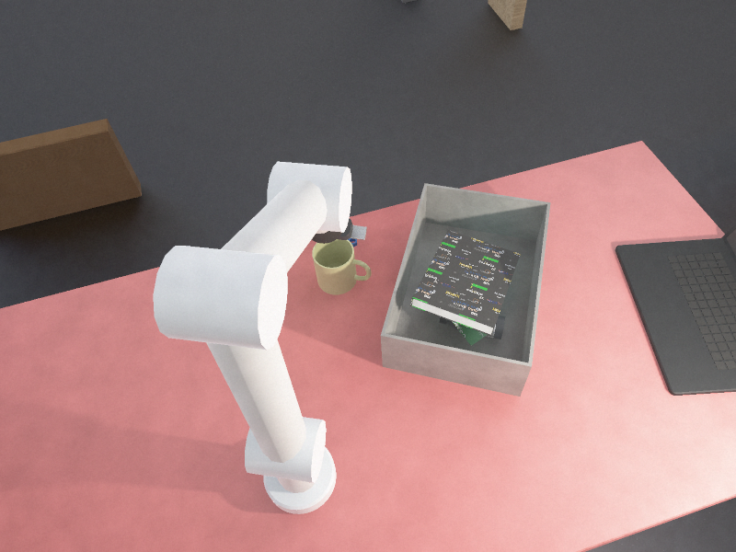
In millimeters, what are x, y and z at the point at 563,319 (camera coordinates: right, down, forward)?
(389, 87, 1154)

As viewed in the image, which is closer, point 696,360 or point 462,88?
point 696,360

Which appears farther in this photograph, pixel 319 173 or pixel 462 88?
pixel 462 88

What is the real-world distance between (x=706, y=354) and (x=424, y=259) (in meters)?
0.567

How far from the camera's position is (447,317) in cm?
104.2

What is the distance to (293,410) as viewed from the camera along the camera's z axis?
0.746 metres

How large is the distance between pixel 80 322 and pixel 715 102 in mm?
2569

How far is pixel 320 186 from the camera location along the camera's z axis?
76.9 cm

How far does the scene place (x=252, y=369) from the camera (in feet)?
2.011

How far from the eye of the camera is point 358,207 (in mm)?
2217

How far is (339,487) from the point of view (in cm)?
98.4

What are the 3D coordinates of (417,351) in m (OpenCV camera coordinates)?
(0.087, 0.135, 1.028)

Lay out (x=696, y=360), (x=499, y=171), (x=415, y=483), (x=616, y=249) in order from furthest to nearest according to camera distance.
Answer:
(x=499, y=171)
(x=616, y=249)
(x=696, y=360)
(x=415, y=483)

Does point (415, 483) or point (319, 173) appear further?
point (415, 483)

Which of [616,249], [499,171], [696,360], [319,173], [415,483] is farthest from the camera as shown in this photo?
[499,171]

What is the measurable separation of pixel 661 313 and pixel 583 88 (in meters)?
1.730

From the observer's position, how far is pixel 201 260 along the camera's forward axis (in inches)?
20.99

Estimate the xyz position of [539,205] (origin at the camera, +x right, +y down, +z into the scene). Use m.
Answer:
(0.350, -0.144, 1.184)

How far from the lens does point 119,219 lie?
2243 mm

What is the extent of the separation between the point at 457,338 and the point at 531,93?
70.41 inches

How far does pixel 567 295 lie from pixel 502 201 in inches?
9.17

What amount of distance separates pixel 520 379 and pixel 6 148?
1918mm

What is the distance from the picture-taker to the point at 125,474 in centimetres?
101.6
